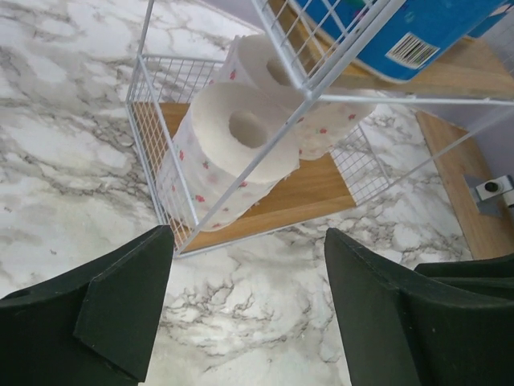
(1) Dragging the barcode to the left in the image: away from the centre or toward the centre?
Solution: Toward the centre.
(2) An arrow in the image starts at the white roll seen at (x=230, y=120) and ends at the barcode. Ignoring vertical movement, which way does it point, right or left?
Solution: Right.
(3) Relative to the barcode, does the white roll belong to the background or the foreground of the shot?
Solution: The background.
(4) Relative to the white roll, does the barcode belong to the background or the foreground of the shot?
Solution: The foreground.
